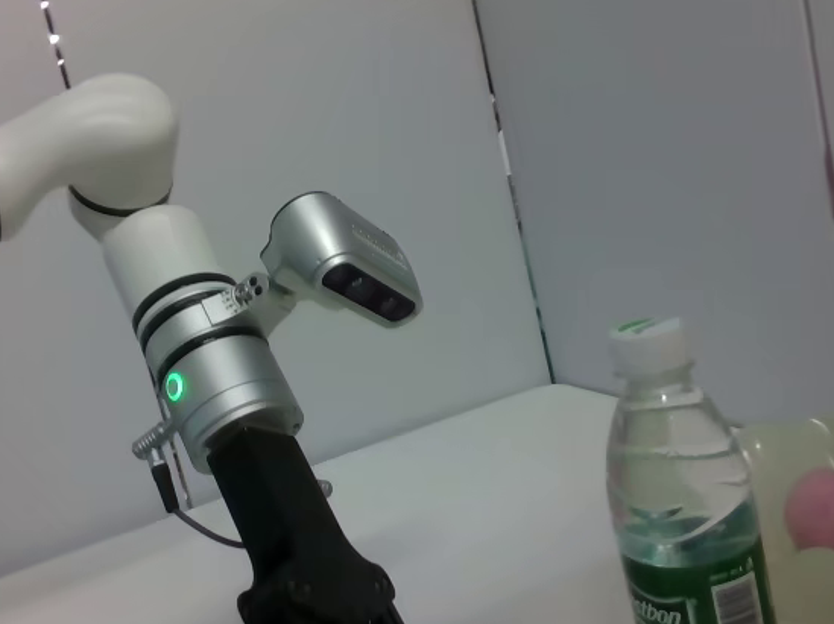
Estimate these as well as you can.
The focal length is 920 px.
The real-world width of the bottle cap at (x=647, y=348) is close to 3.0cm.
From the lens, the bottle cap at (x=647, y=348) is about 38.1cm away.
